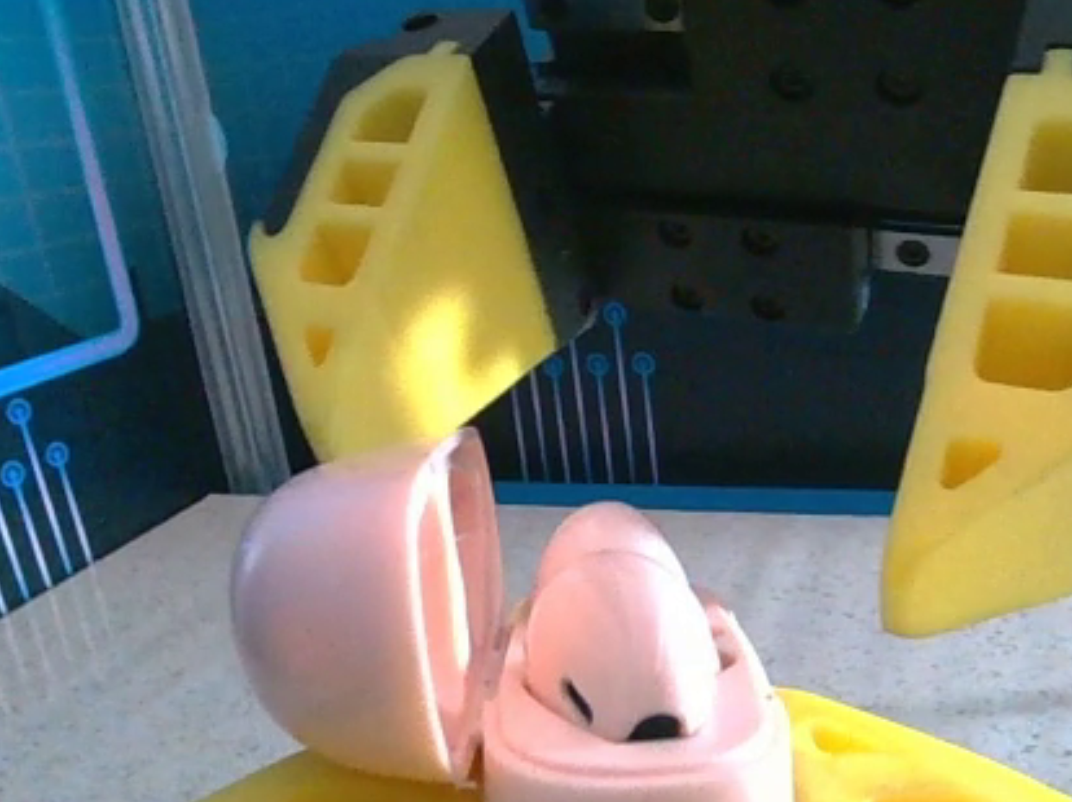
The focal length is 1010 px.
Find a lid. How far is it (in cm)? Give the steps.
Location: (368, 567)
Endpoints: (368, 459), (368, 772)
Span in the image = 772 - 459 = 313 px
Real span ≈ 2.1 cm
Distance from the camera = focal length * real span / span in the image = 1010 * 2.1 / 313 = 6.8 cm
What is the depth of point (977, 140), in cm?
14.7
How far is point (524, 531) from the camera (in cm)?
69.9
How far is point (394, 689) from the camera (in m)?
0.062
